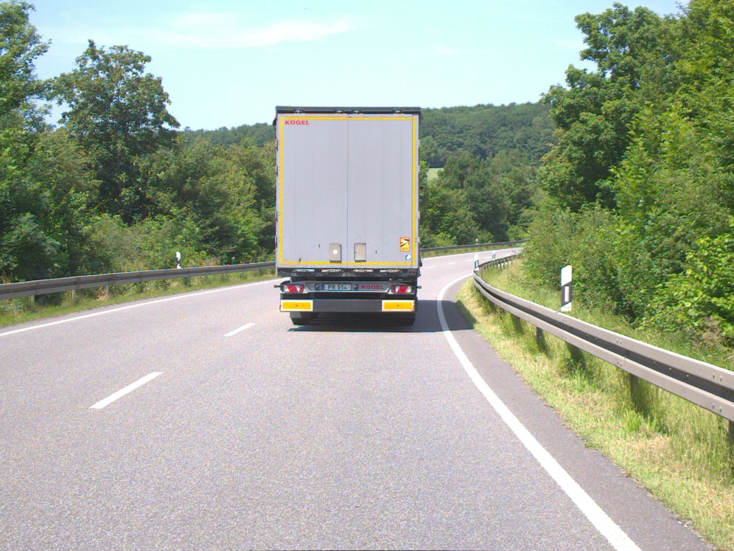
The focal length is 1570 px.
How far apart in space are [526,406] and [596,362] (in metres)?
2.74

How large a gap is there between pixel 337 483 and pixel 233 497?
3.07ft

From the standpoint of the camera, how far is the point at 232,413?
14.4 meters

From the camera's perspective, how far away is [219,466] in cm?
1091

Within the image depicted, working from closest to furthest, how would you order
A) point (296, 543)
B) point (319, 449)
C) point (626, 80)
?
point (296, 543)
point (319, 449)
point (626, 80)

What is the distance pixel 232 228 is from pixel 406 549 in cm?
6846

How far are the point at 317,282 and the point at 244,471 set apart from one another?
58.1 ft

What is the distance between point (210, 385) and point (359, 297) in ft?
39.9

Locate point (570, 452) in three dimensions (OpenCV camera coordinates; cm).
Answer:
(154, 133, 1191)

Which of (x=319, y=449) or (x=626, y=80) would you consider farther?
(x=626, y=80)

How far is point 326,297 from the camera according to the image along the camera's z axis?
27306 millimetres

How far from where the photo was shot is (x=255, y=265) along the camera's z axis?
65023mm

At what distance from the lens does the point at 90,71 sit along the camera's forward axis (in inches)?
3011

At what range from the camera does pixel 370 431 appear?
13.2 meters

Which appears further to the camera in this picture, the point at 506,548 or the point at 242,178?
the point at 242,178

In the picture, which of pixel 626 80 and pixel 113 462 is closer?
pixel 113 462

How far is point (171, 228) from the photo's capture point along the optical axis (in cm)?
7169

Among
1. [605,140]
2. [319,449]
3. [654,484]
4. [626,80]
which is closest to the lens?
[654,484]

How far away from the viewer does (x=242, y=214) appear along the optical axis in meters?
78.5

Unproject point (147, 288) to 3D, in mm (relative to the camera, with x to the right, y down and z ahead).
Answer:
(-6376, 361, 45504)

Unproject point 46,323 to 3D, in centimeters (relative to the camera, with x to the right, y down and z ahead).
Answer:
(-615, 90, 3007)

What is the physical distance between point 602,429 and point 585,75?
4725 centimetres

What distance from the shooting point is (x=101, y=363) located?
20389 mm
